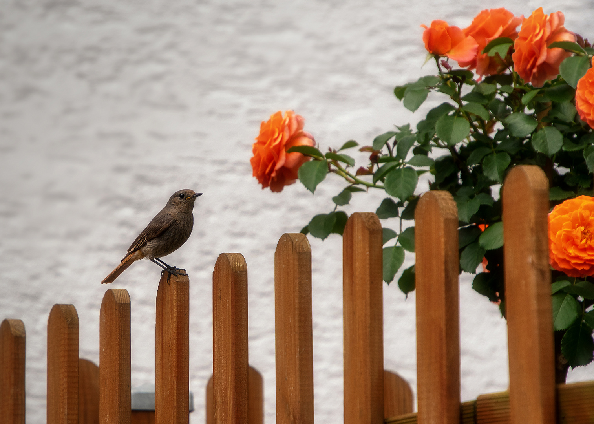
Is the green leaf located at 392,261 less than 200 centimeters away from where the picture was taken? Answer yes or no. yes
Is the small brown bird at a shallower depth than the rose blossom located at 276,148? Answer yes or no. no
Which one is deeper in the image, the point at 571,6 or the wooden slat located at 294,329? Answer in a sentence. The more distant is the point at 571,6.
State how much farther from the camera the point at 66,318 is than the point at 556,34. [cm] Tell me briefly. Around 20.6 centimeters deeper.
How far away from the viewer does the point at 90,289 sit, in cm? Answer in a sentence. That's 159.6 centimeters.
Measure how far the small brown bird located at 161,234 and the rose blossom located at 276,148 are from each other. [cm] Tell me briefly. Roughly 27.7 centimeters.
